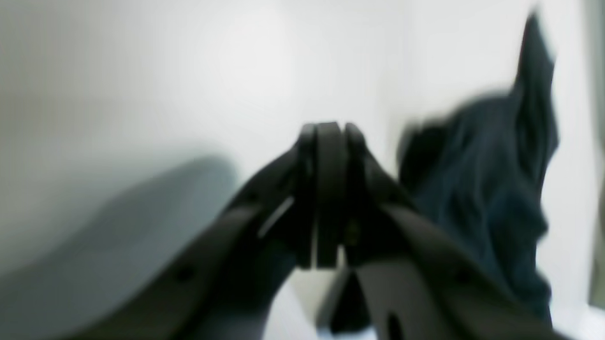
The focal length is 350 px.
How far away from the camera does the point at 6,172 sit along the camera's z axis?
0.089 m

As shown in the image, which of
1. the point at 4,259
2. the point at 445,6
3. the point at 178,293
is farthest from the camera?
the point at 445,6

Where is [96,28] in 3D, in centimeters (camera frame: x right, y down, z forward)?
(-5.8, -4.0, 10.0)

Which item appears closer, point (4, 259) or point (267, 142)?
point (4, 259)

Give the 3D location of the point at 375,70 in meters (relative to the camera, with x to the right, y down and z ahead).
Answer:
(0.039, -0.052, 0.180)

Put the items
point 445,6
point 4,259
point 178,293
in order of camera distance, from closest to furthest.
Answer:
point 178,293
point 4,259
point 445,6

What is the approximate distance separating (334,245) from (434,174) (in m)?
0.124

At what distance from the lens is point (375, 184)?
0.091 meters

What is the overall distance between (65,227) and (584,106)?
686mm

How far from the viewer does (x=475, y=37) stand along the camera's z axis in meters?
0.257

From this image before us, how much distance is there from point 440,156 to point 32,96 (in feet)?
0.630

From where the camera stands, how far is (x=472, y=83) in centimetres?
25.6

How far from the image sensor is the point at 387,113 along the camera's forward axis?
18.8 cm

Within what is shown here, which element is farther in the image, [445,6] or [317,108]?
[445,6]

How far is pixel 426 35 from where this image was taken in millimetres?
210

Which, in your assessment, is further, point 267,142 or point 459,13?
point 459,13

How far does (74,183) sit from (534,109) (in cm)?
37.9

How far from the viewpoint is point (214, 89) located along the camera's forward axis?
123mm

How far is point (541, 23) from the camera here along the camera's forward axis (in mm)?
360

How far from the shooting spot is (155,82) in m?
0.110

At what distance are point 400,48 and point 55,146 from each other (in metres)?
0.168

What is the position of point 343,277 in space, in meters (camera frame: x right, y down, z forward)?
(0.021, 0.054, 0.172)

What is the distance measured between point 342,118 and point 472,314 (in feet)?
0.393
